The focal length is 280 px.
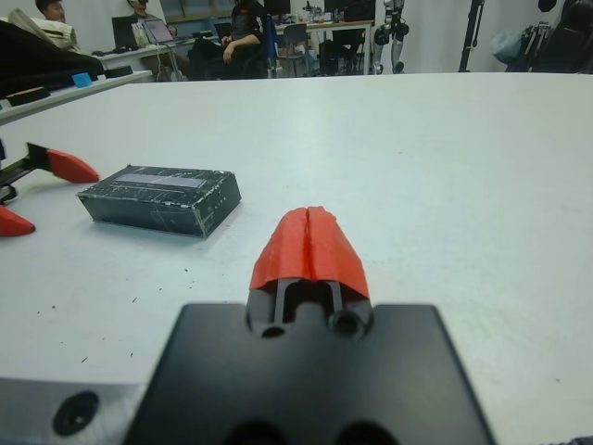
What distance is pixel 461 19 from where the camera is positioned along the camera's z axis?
2223 mm

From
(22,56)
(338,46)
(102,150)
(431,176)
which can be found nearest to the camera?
(431,176)

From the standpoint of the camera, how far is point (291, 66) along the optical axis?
2485 millimetres

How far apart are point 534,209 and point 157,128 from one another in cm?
48.7

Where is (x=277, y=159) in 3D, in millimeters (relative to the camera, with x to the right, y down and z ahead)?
(-30, -88, 302)

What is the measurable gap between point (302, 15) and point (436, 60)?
1346 millimetres

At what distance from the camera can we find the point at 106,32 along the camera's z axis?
6.626ft

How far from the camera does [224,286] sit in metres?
0.160

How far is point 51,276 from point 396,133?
1.122ft

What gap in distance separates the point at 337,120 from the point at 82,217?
311 millimetres

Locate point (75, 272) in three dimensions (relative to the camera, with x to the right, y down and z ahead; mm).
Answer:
(-149, 21, 177)

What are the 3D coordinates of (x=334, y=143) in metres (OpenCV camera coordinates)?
(0.033, -0.112, 0.318)

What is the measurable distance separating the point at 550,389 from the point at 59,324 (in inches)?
8.94

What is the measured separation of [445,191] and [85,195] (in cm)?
28.2

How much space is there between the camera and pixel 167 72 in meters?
2.165

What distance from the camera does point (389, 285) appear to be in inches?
5.85

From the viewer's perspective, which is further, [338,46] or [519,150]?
[338,46]

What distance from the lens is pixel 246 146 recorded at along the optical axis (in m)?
0.340

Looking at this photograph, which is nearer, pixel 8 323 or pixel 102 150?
pixel 8 323

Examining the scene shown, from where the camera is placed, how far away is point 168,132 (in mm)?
412

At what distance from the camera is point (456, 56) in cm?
236.7

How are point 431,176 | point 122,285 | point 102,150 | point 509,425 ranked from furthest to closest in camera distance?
point 102,150 > point 431,176 > point 122,285 > point 509,425
